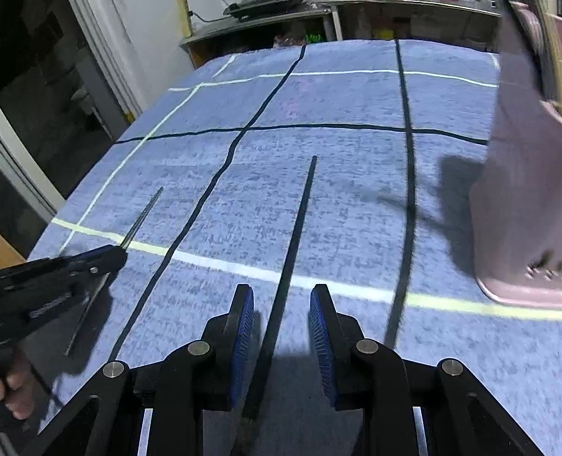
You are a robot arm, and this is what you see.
Q1. Would pixel 340,25 be more than 20 inches from the camera in this shot?
A1. yes

Q2. Give me the direct distance from pixel 340,25 to pixel 487,356. Report lengths in inches. Leave out the unit.
A2. 47.0

Q3. What depth would a depth sensor at the camera report for pixel 438,386 in inches? Leave out the unit.
A3. 2.4

